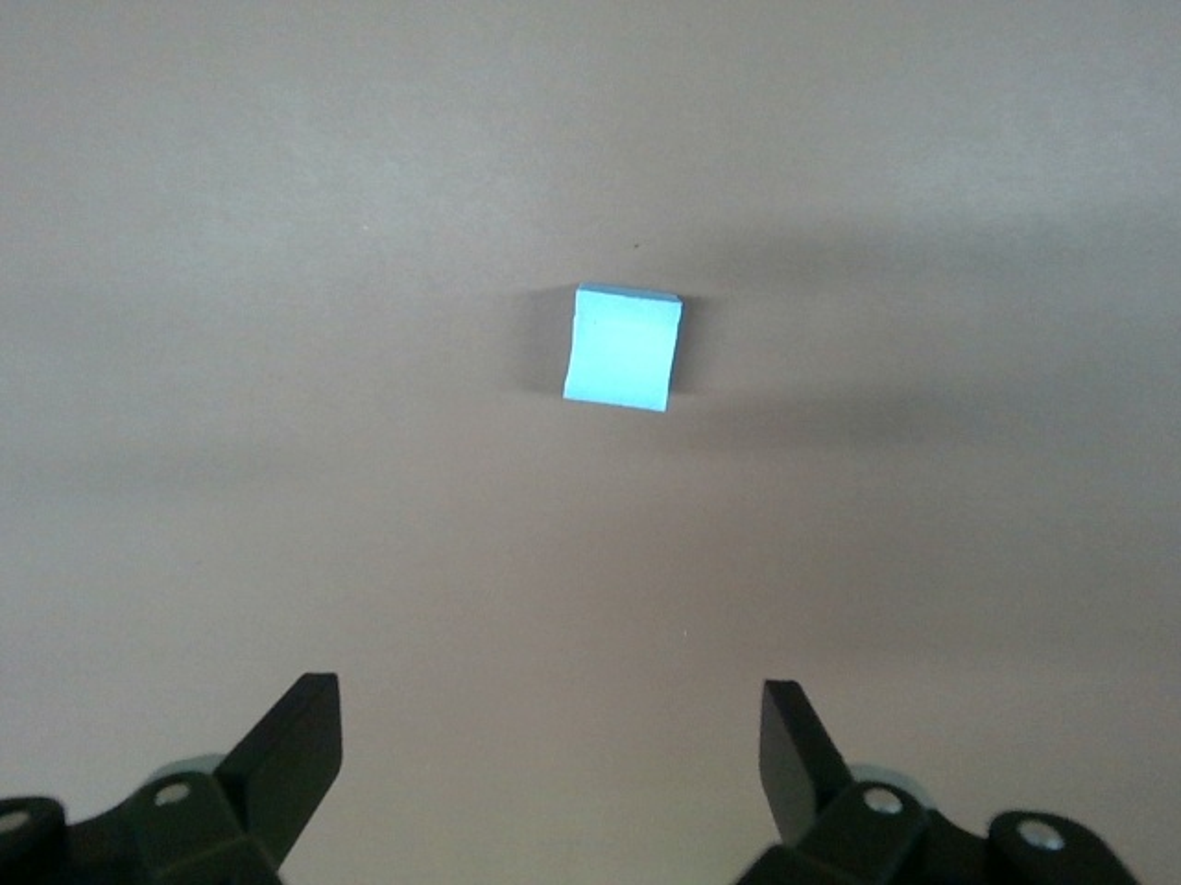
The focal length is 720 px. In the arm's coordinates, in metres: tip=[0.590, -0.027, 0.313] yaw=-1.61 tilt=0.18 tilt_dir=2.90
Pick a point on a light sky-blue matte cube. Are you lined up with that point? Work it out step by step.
Light sky-blue matte cube: at (624, 327)
Going straight down, the gripper lands at: (596, 421)
Error right in the image ≈ 0.018 m
Error up in the image ≈ 0.066 m
Image right, in the arm's axes = (cos(yaw), sin(yaw)) = (cos(-1.61), sin(-1.61)) = (-0.039, -0.999)
Image up, in the arm's axes = (-sin(yaw), cos(yaw)) = (0.999, -0.039)
Move = error right * image right + error up * image up = 0.018 * (-0.039, -0.999) + 0.066 * (0.999, -0.039) = (0.065, -0.021) m
Target = tip + move = (0.590, -0.027) + (0.065, -0.021) = (0.655, -0.048) m
Length of the move = sqrt(0.065^2 + (-0.021)^2) = 0.068 m
Lined up (within 0.02 m)? 0.068 >= 0.02, so no
